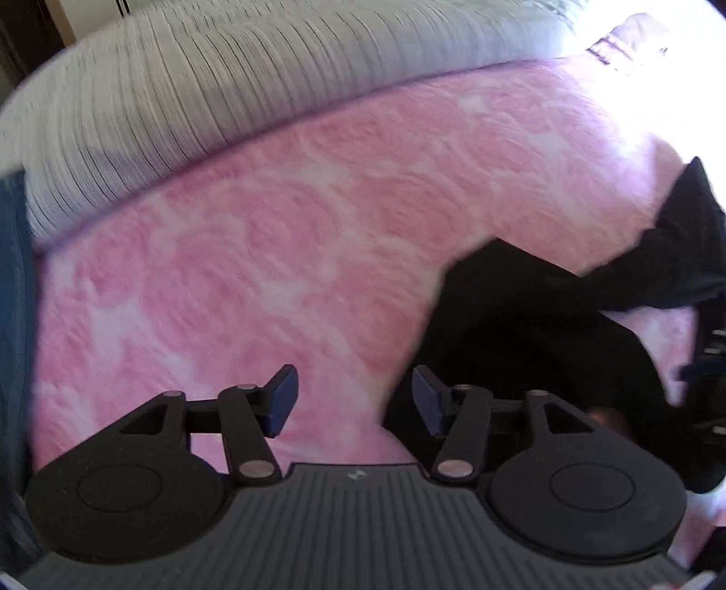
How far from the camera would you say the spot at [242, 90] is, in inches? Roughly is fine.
I'd estimate 12 inches.
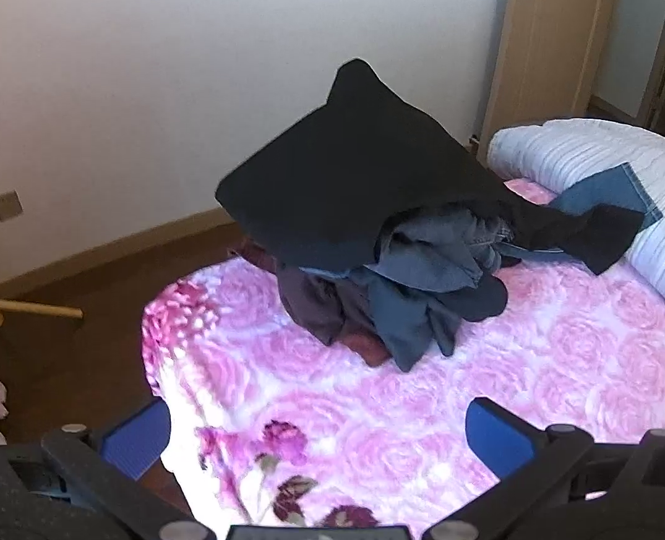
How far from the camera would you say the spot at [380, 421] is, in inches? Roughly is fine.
I'd estimate 21 inches.
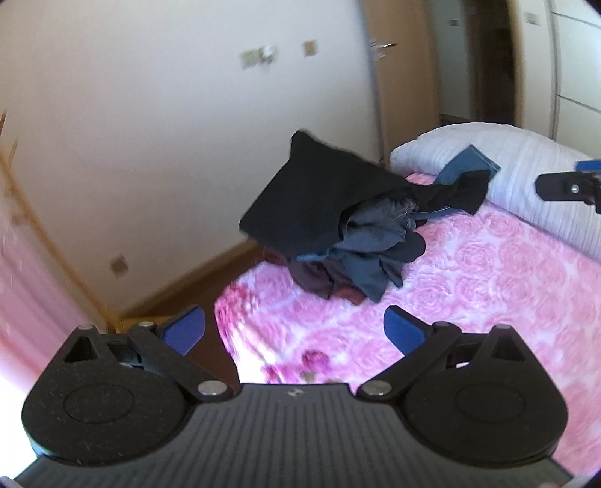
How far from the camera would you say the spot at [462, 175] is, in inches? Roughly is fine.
I'd estimate 29 inches.
